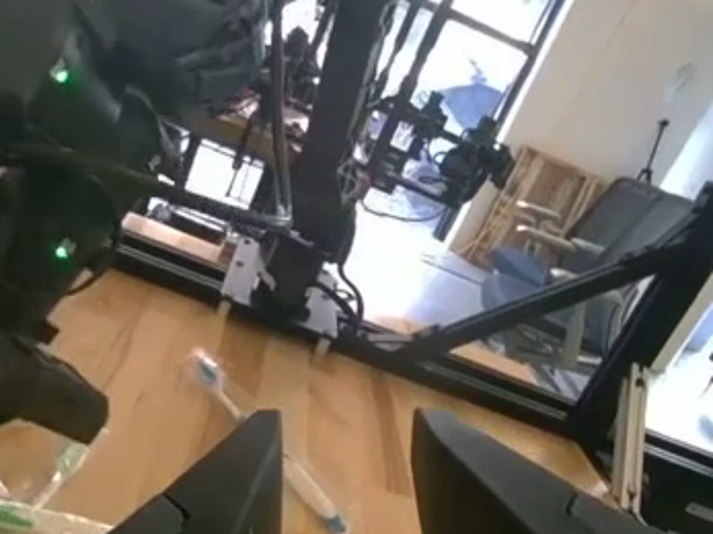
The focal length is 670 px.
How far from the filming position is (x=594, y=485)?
659mm

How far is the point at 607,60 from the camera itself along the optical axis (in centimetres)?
447.1

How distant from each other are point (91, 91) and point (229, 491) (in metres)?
0.228

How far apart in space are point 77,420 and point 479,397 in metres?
0.525

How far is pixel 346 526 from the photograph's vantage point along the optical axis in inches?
16.72

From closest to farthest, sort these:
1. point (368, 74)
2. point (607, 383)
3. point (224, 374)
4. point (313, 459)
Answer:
point (313, 459) < point (224, 374) < point (368, 74) < point (607, 383)

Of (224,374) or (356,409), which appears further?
(356,409)

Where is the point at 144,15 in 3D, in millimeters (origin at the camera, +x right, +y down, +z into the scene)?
(-100, -118, 312)

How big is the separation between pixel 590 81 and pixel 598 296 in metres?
4.195

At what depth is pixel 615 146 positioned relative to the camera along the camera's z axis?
4565 mm

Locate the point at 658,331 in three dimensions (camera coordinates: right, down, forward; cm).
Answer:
(30.4, 6.7, 70.0)

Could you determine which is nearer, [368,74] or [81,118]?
[81,118]

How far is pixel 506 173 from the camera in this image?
202.8cm

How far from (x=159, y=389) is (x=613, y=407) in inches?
18.93

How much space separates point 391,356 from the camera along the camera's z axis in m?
0.697

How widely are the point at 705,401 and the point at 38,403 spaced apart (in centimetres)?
458.6

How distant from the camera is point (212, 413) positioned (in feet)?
1.598

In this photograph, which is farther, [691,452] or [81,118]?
[691,452]

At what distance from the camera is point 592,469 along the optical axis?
69.3cm

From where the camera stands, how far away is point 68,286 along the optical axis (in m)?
0.296

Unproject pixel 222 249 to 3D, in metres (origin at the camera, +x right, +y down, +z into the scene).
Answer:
(-0.163, -0.021, 0.802)

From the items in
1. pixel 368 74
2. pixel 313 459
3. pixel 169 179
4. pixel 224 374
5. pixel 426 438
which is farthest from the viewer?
pixel 368 74

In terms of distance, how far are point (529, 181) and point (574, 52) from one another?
2.816 feet
